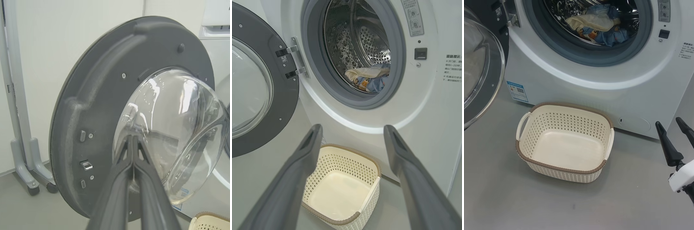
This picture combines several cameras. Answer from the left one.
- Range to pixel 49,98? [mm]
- I'd estimate 775 mm.
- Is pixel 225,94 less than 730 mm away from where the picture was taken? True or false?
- True
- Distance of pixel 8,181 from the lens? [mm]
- Around 769 mm.
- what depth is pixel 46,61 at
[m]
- I'd say 0.720 m.
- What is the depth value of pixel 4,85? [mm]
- Pixel 4,85 sits about 648 mm away.
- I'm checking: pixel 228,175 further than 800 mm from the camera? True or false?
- False
